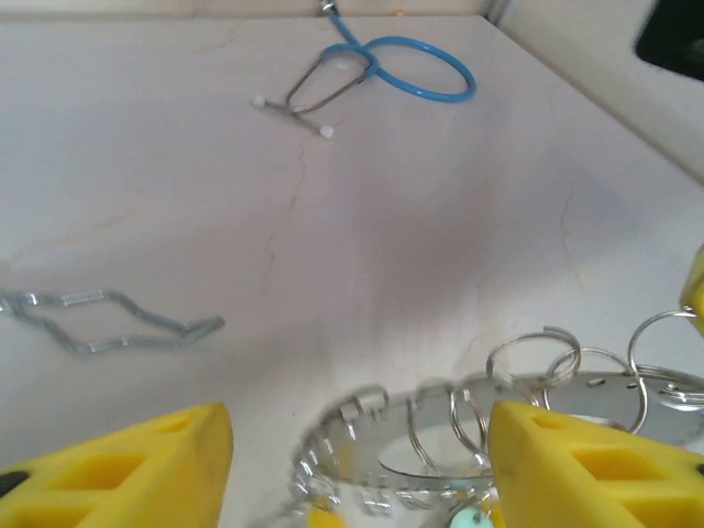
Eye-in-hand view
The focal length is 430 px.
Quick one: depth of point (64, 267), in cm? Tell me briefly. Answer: In this image, the depth of point (64, 267) is roughly 27 cm.
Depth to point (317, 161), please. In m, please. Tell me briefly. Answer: In this image, the depth of point (317, 161) is roughly 0.40 m.
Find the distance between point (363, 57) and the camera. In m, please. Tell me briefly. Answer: The camera sees point (363, 57) at a depth of 0.53 m.
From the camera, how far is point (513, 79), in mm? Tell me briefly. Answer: Point (513, 79) lies at roughly 607 mm from the camera.
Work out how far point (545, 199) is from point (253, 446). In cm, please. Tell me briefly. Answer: From point (545, 199) to point (253, 446) it is 37 cm.
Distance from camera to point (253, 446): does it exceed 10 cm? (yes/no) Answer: Yes
